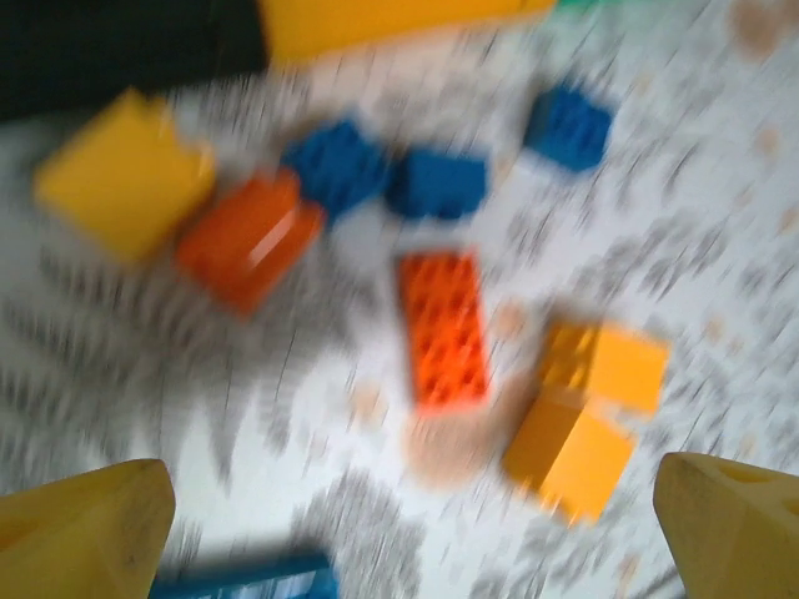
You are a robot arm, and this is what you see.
How should the gripper move sideways to get away from the blue lego at (567, 127): to the left or to the right? Answer: Left.
Along the camera's axes, how far is it from the red-orange lego at (262, 227) to the yellow lego at (126, 181) in each of left/right, up/down and forward/back? Answer: 4 cm to the left, 1 cm up, 1 cm back.
Seen from the camera, does the yellow lego at (126, 181) appear closer or farther than the blue lego at (567, 127)? Answer: Closer.
To get the red-orange lego at (262, 227) to the blue lego at (567, 127), which way does it have to go in the frame: down or up? Answer: Up.
